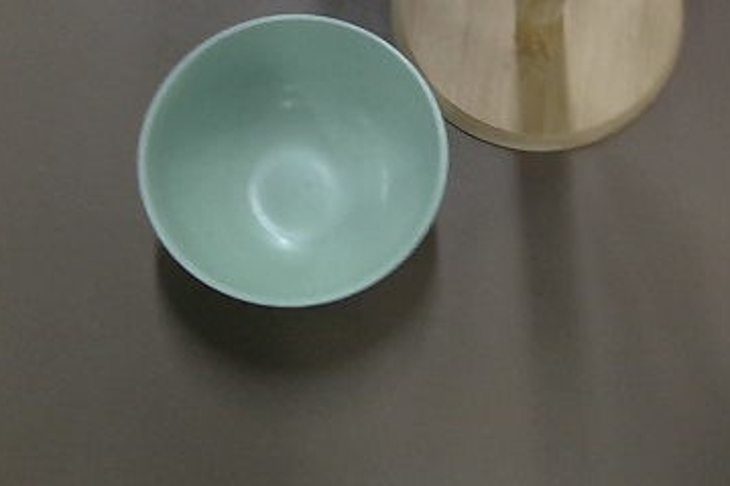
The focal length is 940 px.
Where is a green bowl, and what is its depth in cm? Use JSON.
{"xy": [293, 151], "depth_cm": 45.9}
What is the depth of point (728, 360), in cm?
45.3
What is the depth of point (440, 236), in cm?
46.3
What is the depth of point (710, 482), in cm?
44.0
